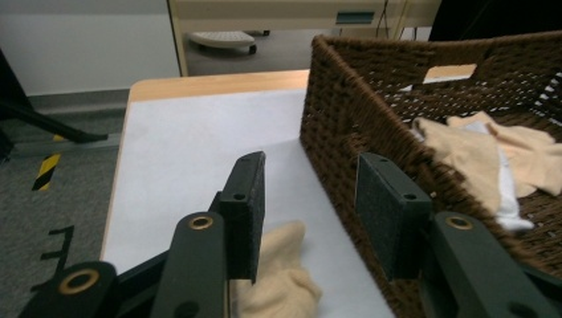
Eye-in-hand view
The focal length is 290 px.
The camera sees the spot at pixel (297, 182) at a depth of 12 inches.
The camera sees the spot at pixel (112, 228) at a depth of 10 inches.
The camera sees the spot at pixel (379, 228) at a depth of 3 inches.
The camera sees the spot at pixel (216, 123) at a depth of 14 inches.
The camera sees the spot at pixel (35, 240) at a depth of 35 inches.
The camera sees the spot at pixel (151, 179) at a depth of 11 inches.
